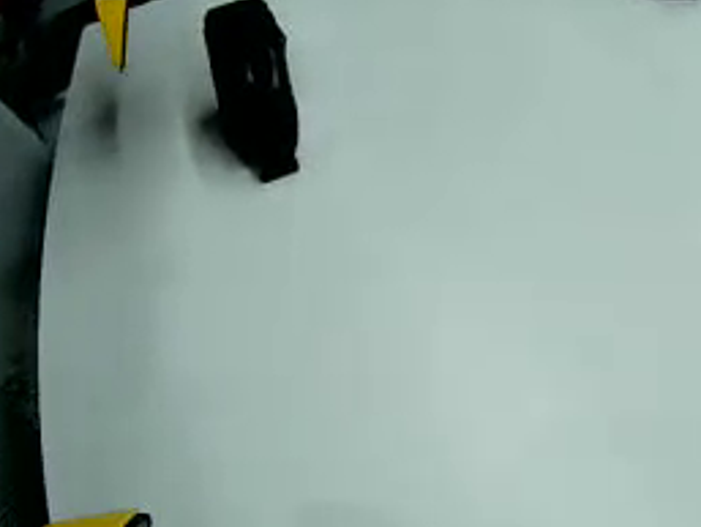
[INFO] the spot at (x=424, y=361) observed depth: 24.3 centimeters.
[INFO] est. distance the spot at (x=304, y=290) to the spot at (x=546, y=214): 13.3 centimeters.
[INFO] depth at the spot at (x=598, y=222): 28.5 centimeters.
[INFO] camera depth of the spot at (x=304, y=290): 27.8 centimeters.
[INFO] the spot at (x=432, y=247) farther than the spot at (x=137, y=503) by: 7.5 centimeters.
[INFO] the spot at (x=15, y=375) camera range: 27.9 centimeters.
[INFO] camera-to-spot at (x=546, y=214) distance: 29.3 centimeters.
